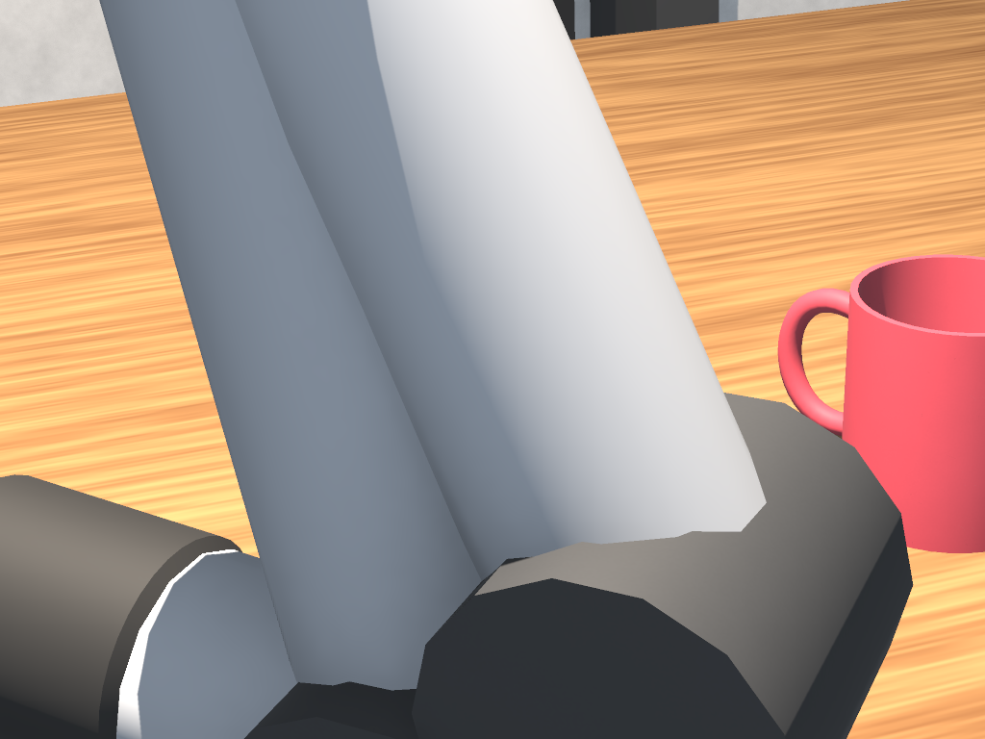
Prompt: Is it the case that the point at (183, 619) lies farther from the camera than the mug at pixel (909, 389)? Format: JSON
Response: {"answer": false}

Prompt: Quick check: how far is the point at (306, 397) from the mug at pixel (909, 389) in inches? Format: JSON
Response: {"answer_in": 15.1}

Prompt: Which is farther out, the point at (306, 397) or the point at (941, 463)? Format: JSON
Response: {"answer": "point at (941, 463)"}

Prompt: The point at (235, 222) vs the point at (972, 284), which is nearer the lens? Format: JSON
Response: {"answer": "point at (235, 222)"}

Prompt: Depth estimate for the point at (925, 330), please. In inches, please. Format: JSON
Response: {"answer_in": 25.6}

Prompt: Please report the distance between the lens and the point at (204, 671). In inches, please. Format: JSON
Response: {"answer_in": 15.1}

